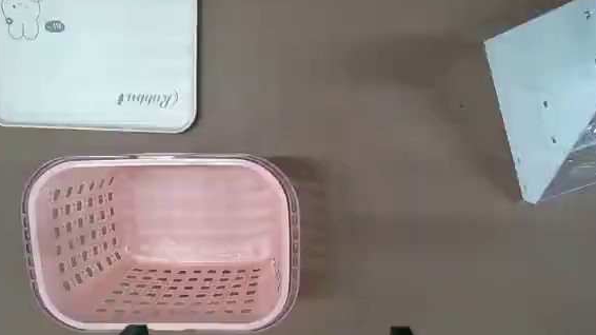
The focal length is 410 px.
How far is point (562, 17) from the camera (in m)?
0.409
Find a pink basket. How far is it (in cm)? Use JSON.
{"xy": [163, 241], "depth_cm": 61.6}
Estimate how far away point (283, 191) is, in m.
0.424
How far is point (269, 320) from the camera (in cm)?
45.3
